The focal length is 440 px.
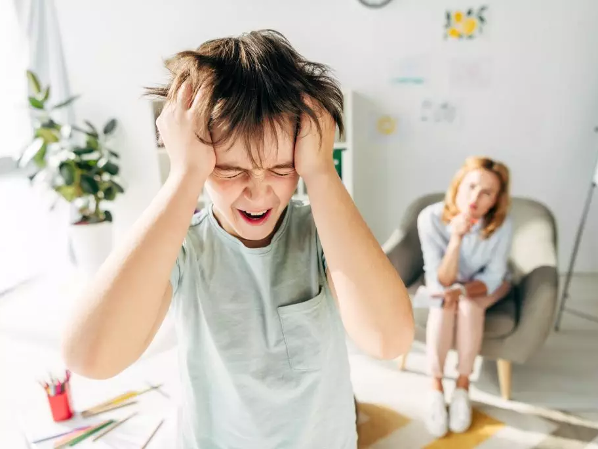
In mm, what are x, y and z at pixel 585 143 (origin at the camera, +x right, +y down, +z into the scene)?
(1815, -513, 2726)

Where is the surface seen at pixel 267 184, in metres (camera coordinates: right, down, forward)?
(-0.04, -0.05, 0.59)

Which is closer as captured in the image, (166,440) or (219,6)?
(166,440)

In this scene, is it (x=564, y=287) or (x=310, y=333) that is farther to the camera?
(x=564, y=287)

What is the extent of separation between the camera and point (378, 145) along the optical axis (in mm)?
2847

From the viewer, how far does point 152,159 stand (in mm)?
2980

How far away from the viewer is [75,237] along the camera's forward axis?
269 cm

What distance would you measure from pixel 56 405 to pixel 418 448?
1269 mm

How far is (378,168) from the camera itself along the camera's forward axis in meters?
2.89

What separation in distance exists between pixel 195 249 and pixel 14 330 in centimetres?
234

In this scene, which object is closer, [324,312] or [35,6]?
[324,312]

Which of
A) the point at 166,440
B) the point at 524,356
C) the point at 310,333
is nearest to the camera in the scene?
the point at 310,333

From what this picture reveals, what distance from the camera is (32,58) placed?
2749 millimetres

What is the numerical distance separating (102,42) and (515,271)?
276 cm

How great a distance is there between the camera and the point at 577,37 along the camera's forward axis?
2.58m

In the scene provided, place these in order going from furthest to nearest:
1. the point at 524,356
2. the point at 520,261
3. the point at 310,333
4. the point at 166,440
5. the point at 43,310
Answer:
the point at 43,310, the point at 520,261, the point at 524,356, the point at 166,440, the point at 310,333

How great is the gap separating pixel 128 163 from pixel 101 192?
0.32m

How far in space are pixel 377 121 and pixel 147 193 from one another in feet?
5.36

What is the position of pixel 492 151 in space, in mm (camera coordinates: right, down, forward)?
(1248, -472, 2793)

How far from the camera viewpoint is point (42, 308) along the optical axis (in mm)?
2681

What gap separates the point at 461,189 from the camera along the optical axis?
71.8 inches

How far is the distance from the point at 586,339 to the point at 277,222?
2202 millimetres

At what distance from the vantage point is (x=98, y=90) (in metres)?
2.88
